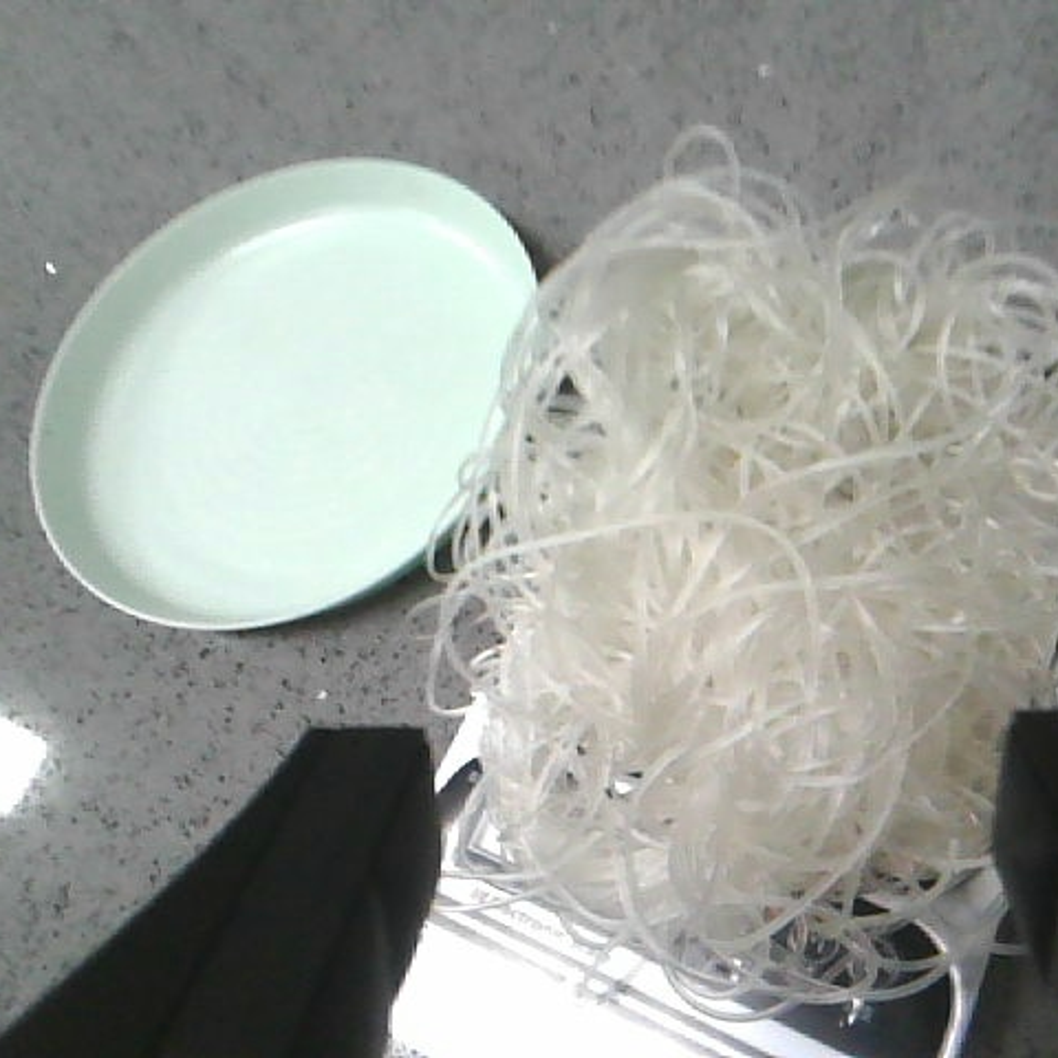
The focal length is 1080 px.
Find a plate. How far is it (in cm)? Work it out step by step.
Location: (265, 402)
Edge pixels: (156, 621), (385, 162)
Size in pixels = sqrt((385 - 156)^2 + (621 - 162)^2) = 513 px
Actual size ≈ 18.6 cm
Distance from the camera = focal length * actual size / size in pixels = 1080 * 18.6 / 513 = 39.2 cm
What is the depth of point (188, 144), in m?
0.454
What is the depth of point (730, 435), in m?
0.244
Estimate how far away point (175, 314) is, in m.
0.414
